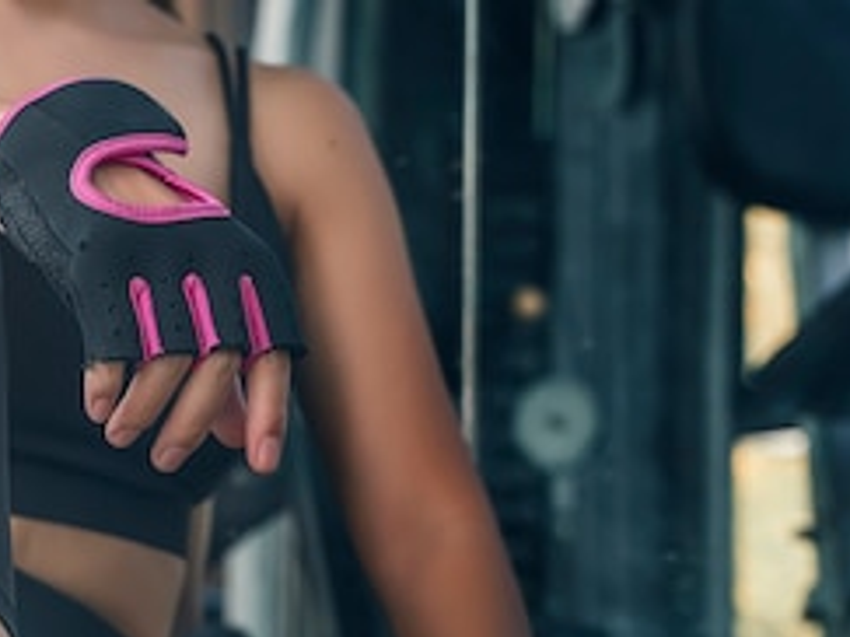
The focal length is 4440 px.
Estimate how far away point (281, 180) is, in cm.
220.9
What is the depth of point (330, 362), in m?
2.200
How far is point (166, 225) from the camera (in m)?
1.702
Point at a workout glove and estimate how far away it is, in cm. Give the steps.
Pixel: (131, 243)
Endpoints: (8, 113), (257, 355)
Size in pixels = √((257 - 8)² + (355 - 113)²) = 347 px
Physical size ≈ 13.2 cm
Depth = focal length × physical size / size in pixels = 4440 × 13.2 / 347 = 168.9 cm
